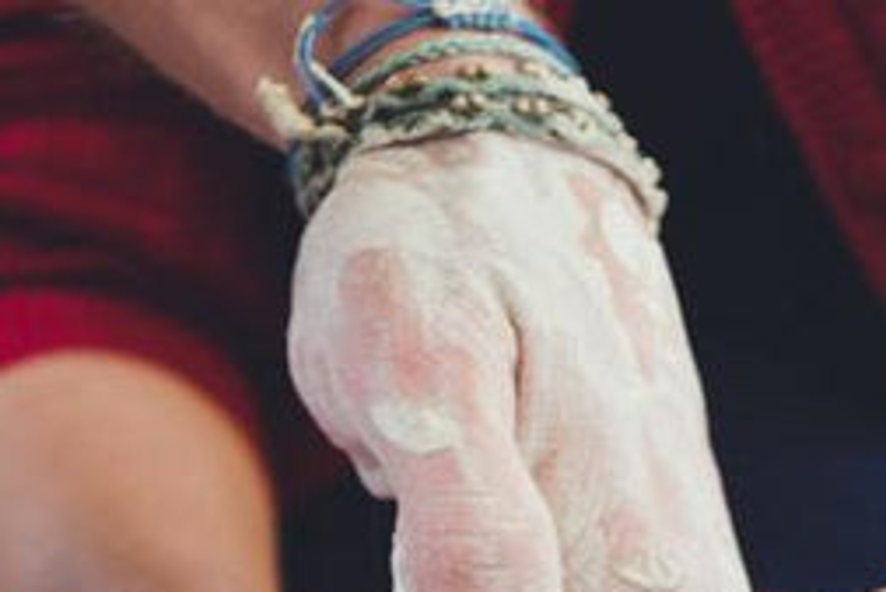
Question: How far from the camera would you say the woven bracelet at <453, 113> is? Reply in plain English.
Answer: About 25.8 inches.

